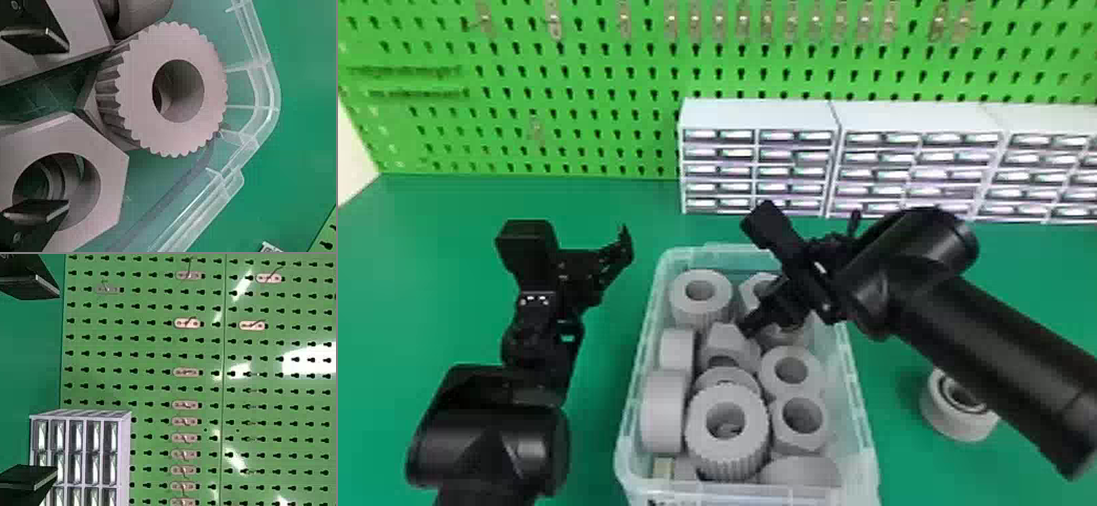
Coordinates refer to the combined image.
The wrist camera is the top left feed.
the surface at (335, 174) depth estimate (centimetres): 56.0
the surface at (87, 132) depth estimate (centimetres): 15.6
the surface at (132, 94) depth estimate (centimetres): 16.7
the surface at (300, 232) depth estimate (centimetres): 49.7
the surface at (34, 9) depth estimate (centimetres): 11.7
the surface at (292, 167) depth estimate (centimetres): 46.6
